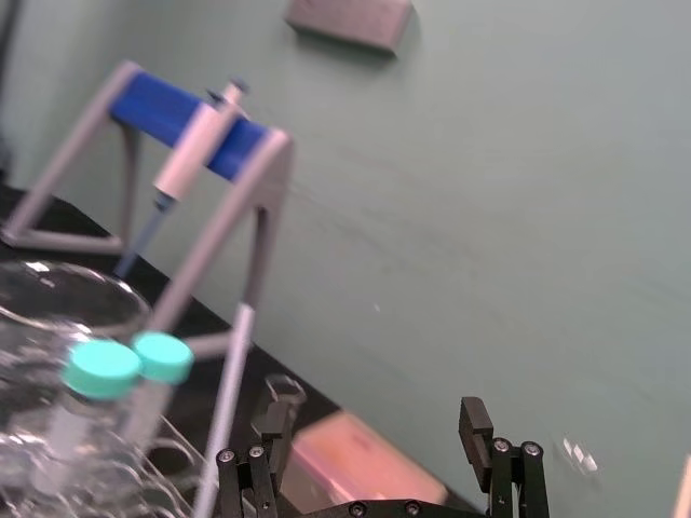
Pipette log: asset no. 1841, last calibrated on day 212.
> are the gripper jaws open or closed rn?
Open
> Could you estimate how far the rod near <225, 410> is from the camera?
21.8 centimetres
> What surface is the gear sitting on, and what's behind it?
It's on a black benchtop against a plain pale green wall.
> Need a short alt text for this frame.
A wrist-camera view of a lab bench with a pipette on a stand, capped tubes in a clear rack and a glass container.
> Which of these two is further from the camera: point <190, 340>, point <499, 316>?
point <499, 316>
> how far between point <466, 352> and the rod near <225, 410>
56.2 centimetres
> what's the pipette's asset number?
1841
